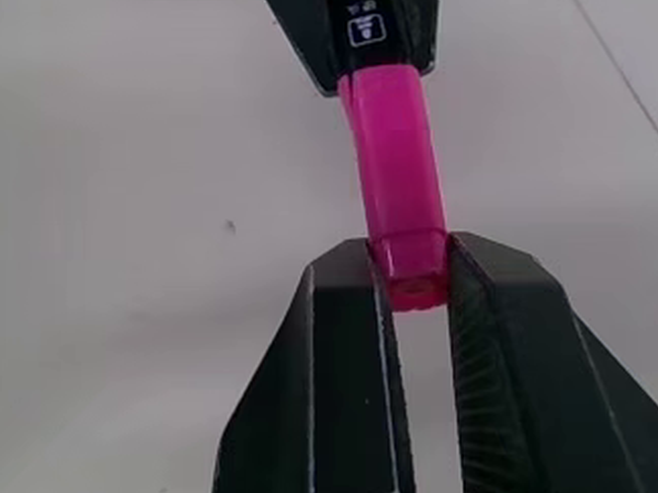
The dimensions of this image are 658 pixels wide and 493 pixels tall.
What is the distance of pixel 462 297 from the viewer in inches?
3.45

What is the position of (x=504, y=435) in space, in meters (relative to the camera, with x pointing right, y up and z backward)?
(0.015, -0.016, -0.068)

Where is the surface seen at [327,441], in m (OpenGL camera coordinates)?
(0.000, -0.015, -0.063)

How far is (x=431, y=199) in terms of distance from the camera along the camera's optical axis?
100mm

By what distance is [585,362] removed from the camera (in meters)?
0.07

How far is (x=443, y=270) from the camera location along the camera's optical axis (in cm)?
9.7

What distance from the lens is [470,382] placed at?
0.08m

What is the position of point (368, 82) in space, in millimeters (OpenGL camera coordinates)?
(5, 22, -105)

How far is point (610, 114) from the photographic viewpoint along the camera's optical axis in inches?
10.09

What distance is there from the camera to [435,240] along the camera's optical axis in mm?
98

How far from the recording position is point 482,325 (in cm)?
7.8

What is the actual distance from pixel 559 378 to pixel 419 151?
1.65 inches

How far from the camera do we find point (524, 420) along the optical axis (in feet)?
0.21
